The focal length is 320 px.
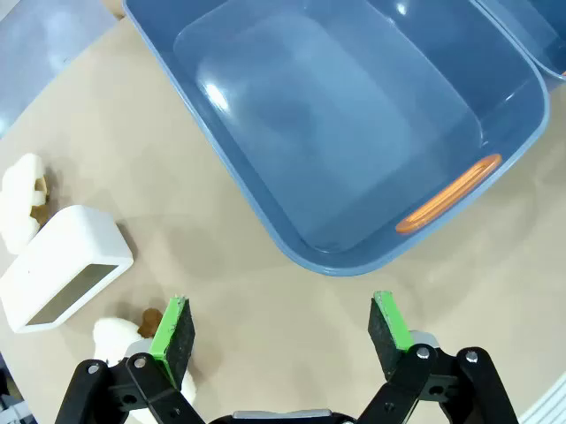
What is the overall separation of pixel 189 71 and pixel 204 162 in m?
0.093

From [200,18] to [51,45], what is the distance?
1.847 metres

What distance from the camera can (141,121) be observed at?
27.5cm

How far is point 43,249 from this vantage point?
0.642 feet

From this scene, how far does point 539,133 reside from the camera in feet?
0.456

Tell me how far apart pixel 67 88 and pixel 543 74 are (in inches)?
17.90

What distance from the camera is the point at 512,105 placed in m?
0.176

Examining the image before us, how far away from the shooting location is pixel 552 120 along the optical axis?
0.759 feet

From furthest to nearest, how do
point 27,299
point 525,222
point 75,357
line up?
point 75,357
point 525,222
point 27,299

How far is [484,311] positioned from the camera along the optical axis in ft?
0.729

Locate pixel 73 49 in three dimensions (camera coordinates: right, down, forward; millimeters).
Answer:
(-1129, -907, 1302)

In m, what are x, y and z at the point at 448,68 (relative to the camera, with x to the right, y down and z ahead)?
(0.141, -0.126, 0.227)

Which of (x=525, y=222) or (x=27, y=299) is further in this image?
(x=525, y=222)

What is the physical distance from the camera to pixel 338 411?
0.225m

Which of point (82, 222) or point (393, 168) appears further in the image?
point (393, 168)

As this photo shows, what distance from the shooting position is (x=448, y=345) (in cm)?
22.2

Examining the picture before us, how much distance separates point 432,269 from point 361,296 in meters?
0.061

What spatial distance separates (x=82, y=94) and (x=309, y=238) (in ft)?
0.949

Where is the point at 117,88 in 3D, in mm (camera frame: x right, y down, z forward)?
(-171, -132, 283)

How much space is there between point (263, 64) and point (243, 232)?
0.486ft

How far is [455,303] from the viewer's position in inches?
8.92

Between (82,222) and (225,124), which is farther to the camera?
(225,124)

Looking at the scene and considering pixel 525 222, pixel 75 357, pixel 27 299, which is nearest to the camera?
pixel 27 299
